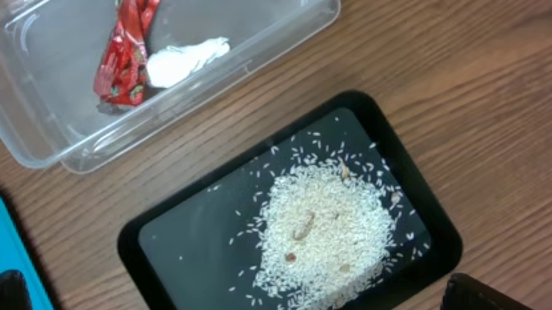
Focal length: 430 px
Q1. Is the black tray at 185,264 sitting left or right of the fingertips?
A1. Easy: left.

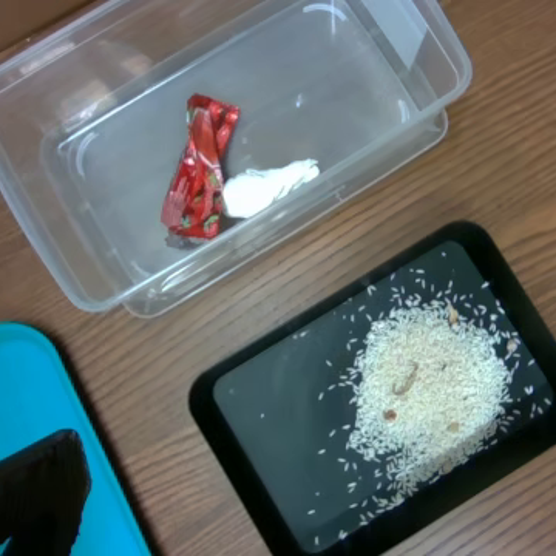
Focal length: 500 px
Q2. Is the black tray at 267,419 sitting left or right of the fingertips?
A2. Easy: left.

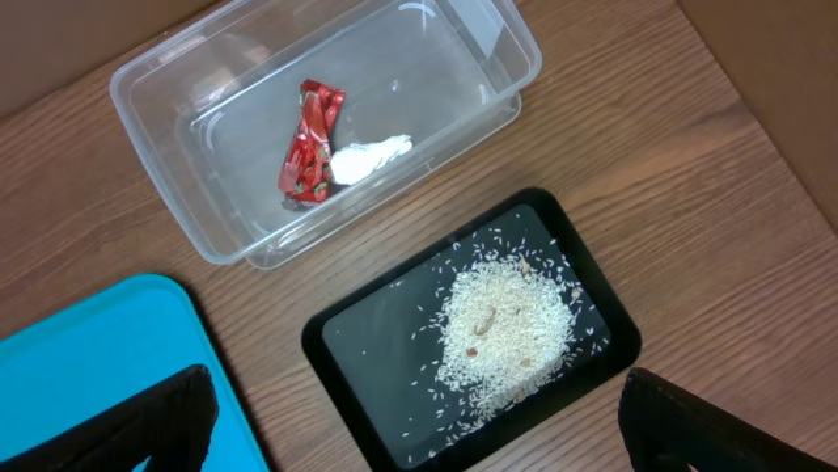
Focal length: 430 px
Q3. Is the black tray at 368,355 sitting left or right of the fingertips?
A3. Easy: left.

